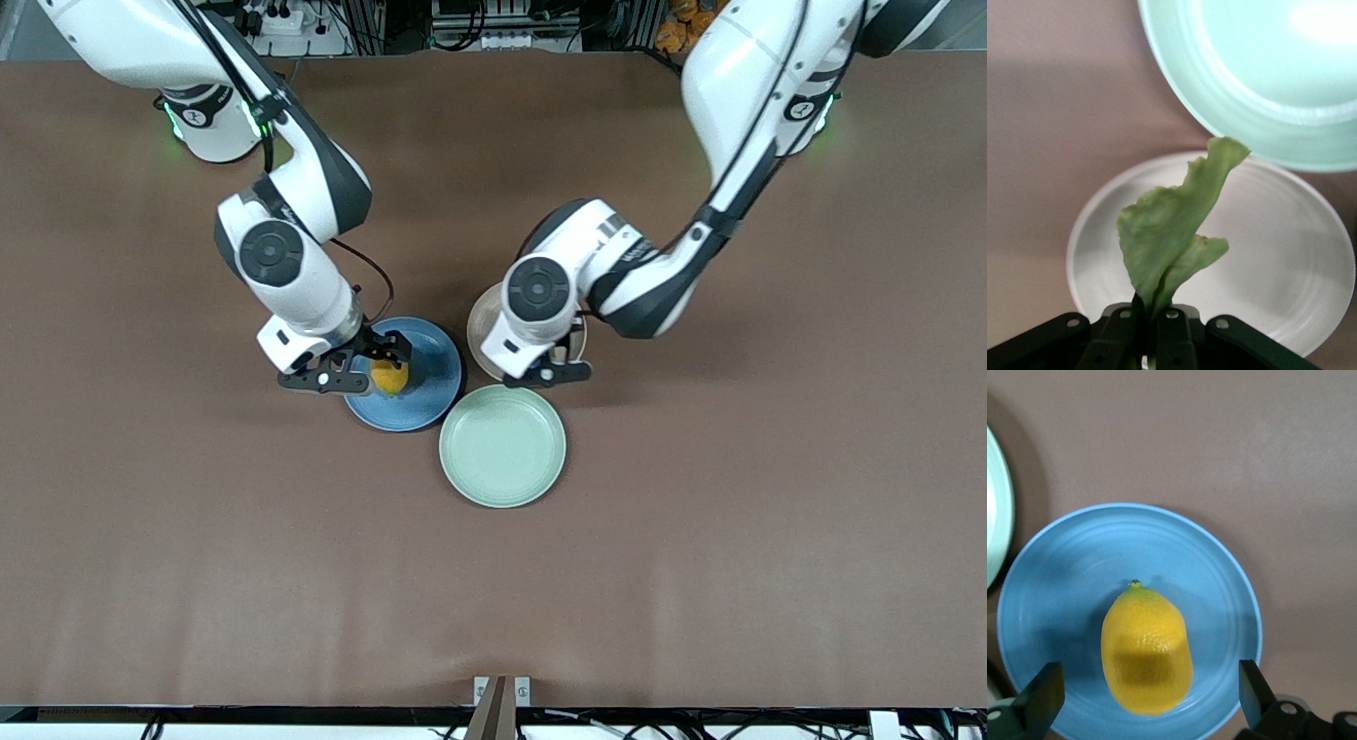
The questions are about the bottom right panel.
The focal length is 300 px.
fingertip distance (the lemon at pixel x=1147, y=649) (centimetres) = 1.4
